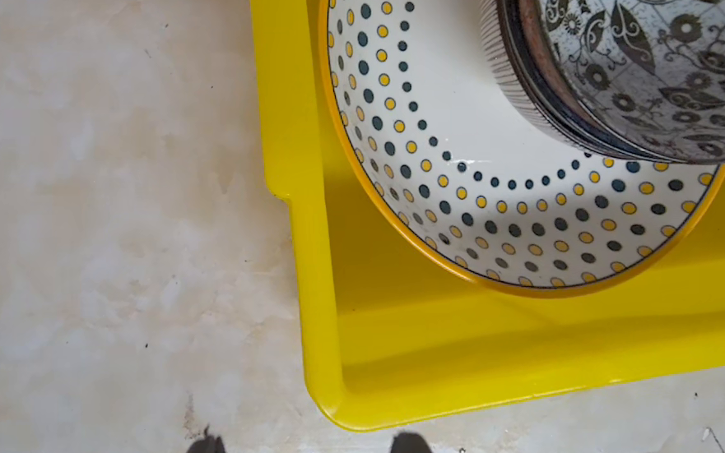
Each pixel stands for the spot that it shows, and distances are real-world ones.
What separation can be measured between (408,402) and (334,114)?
103 mm

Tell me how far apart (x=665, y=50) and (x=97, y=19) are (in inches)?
10.09

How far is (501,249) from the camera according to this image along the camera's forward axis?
0.261 meters

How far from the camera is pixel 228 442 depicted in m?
0.287

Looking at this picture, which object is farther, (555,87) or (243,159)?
(243,159)

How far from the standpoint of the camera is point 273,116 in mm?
187

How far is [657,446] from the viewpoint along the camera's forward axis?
0.344 m

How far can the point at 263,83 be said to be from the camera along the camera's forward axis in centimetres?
18.6

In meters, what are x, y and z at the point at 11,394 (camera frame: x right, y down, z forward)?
(-0.171, 0.075, 0.261)

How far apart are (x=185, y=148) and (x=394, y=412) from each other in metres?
0.155

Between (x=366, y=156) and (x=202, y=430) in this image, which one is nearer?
(x=366, y=156)

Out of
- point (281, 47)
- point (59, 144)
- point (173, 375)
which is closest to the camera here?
point (281, 47)

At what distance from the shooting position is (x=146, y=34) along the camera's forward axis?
0.262 m

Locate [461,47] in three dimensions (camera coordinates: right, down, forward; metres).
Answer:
(0.045, -0.081, 0.263)

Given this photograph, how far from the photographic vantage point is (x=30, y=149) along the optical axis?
253 millimetres

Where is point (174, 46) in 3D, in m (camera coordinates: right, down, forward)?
(-0.097, -0.086, 0.265)

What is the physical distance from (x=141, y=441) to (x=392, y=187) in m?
0.172

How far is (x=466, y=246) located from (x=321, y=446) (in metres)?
0.128

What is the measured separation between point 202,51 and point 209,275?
107 mm

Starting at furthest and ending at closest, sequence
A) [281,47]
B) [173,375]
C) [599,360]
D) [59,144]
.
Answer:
[173,375] > [59,144] > [599,360] > [281,47]

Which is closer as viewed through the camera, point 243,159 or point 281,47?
point 281,47

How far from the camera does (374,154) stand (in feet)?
0.791

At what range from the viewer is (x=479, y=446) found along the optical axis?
320mm
